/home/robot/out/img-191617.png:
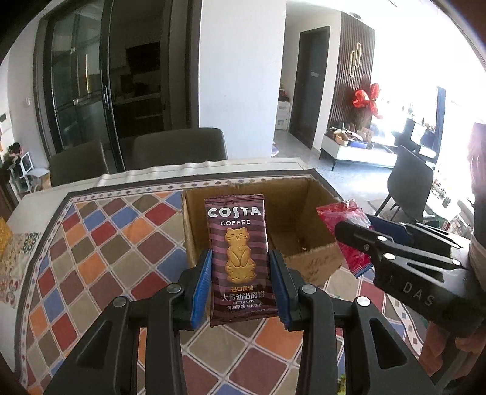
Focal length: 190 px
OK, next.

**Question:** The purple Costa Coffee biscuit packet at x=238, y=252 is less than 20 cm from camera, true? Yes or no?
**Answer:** yes

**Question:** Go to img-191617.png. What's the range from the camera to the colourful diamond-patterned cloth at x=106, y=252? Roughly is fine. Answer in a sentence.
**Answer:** The distance between the lens and the colourful diamond-patterned cloth at x=106, y=252 is 34 cm.

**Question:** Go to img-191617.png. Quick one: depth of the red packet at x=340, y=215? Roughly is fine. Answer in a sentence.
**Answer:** The camera sees the red packet at x=340, y=215 at a depth of 15 cm.

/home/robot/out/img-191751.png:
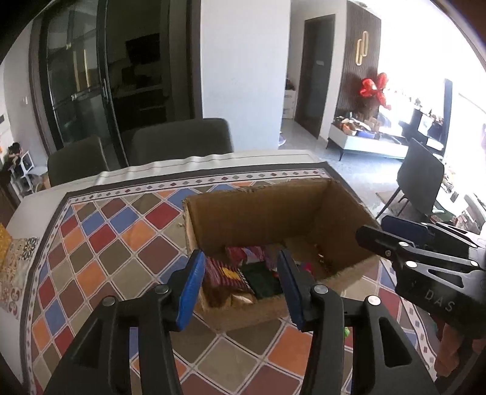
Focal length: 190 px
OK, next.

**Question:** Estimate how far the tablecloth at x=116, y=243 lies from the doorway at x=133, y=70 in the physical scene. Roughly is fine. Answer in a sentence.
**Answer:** The 3D distance between the doorway at x=133, y=70 and the tablecloth at x=116, y=243 comes to 344 cm.

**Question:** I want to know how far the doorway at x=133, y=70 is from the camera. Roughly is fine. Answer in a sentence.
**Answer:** The doorway at x=133, y=70 has a depth from the camera of 218 cm.

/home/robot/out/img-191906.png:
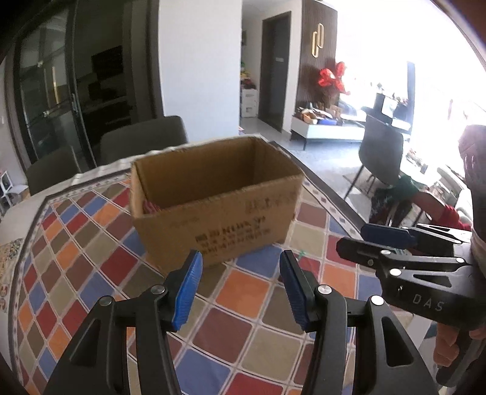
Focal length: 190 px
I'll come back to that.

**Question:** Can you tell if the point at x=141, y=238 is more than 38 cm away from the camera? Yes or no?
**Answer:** no

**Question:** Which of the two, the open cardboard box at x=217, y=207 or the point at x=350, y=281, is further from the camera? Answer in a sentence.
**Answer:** Given the open cardboard box at x=217, y=207 and the point at x=350, y=281, the farther one from the lens is the point at x=350, y=281.

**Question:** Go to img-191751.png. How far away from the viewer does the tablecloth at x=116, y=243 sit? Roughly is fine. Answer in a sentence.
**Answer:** The tablecloth at x=116, y=243 appears at a camera distance of 34 cm.

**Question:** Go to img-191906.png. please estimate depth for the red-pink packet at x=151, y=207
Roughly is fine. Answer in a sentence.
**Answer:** From where the picture was taken, the red-pink packet at x=151, y=207 is about 25 cm away.

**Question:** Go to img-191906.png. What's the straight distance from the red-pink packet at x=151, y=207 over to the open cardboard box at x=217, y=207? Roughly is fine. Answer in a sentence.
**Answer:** A straight line from the red-pink packet at x=151, y=207 to the open cardboard box at x=217, y=207 would be 11 cm long.

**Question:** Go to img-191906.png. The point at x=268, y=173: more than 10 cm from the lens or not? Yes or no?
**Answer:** yes

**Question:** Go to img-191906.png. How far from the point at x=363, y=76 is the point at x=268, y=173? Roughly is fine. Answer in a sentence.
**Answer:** A string stretched from the point at x=268, y=173 to the point at x=363, y=76 would measure 339 cm.

